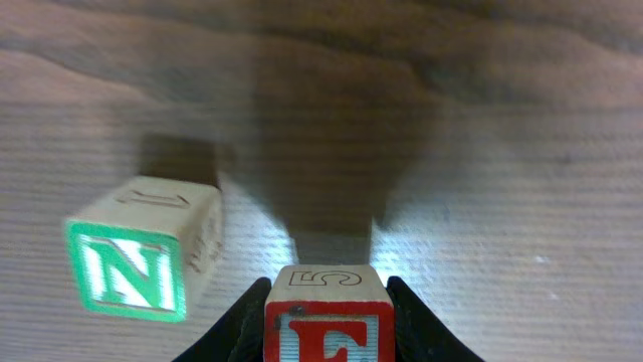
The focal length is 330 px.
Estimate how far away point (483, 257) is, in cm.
11.2
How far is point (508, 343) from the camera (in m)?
0.126
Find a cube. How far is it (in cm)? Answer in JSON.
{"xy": [144, 235], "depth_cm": 8.1}
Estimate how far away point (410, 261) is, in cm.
11.4
